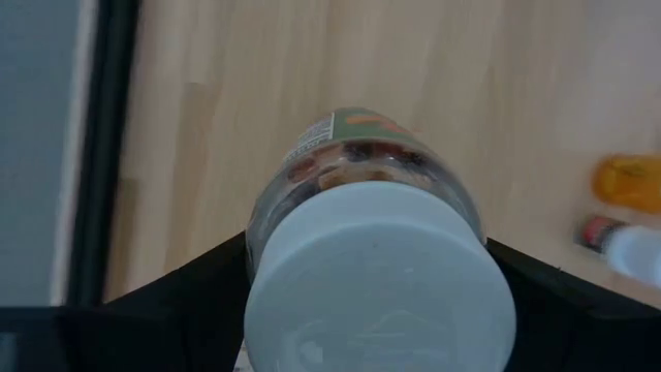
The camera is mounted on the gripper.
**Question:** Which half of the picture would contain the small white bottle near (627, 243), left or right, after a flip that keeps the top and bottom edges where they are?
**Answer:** left

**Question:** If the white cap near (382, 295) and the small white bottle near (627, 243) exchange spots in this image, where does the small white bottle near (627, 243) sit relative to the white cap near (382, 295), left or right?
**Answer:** left

